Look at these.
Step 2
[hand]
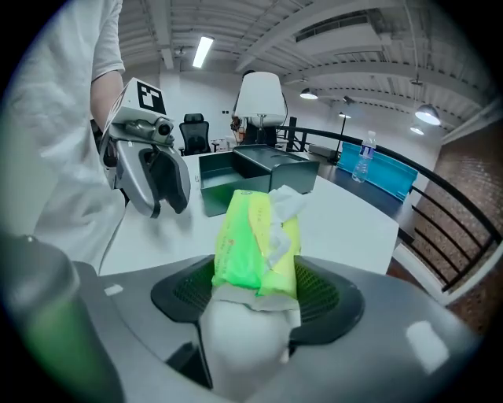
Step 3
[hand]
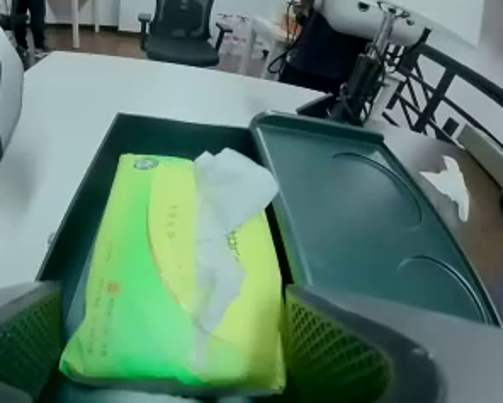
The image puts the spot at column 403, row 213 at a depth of 19.5 centimeters.
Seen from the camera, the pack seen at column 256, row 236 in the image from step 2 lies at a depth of 9.3 centimeters.
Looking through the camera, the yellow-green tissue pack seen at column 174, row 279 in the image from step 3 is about 9.4 centimeters away.
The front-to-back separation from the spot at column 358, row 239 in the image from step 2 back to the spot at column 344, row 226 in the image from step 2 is 2.8 centimeters.
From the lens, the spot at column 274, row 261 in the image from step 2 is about 8.2 centimeters away.
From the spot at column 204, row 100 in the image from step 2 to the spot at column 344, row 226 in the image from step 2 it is 450.9 centimeters.
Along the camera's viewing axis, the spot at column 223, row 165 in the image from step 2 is 40.4 centimeters out.
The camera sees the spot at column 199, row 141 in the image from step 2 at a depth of 197.4 centimeters.
